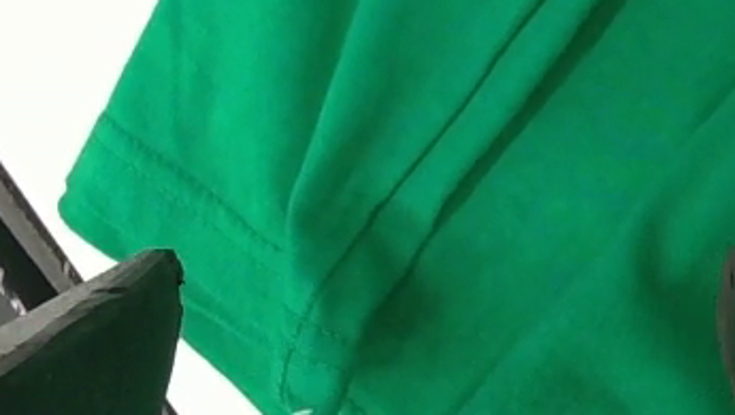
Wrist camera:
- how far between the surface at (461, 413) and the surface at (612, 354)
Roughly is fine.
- About 36 mm, straight-line.
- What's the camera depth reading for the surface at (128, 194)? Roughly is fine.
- Estimated at 231 mm.
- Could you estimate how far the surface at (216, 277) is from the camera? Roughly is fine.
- Maybe 217 mm.
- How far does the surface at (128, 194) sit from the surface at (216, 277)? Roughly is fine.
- Estimated: 33 mm.
